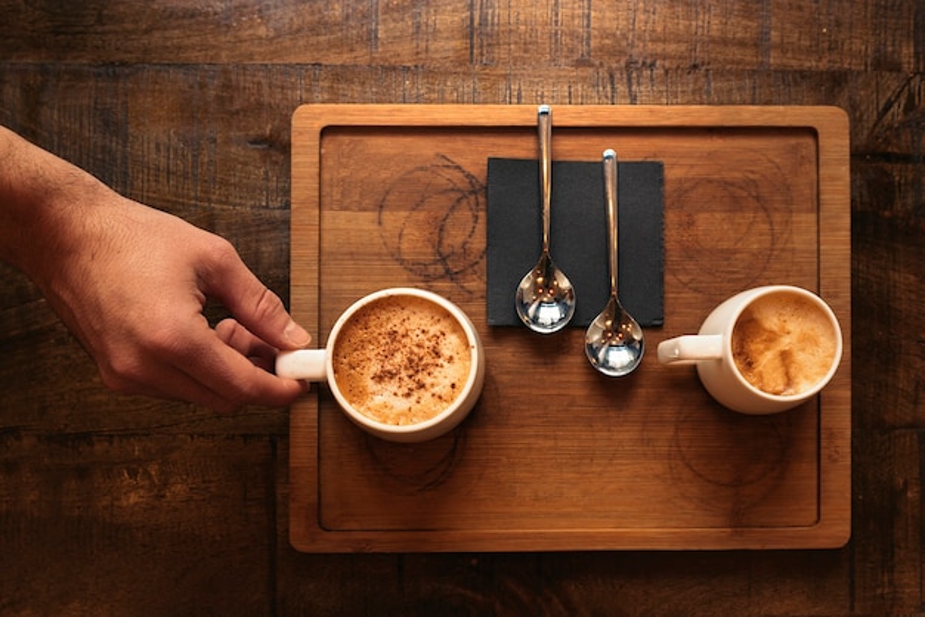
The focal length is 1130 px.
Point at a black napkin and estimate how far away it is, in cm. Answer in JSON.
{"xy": [577, 236], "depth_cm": 68.9}
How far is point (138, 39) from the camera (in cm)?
74.5
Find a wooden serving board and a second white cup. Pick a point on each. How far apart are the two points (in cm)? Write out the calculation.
Wooden serving board: pixel (547, 384), depth ≈ 68.5 cm
Second white cup: pixel (763, 349), depth ≈ 64.6 cm
Difference across the image ≈ 12.2 cm
Depth difference = 68.5 - 64.6 = 3.9 cm
Distance = √(difference across the image² + depth difference²) = √(12.2² + 3.9²) = 12.8 cm
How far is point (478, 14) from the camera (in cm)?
74.0
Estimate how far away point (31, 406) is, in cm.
73.9
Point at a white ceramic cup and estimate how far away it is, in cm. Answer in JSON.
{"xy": [398, 365], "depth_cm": 64.6}
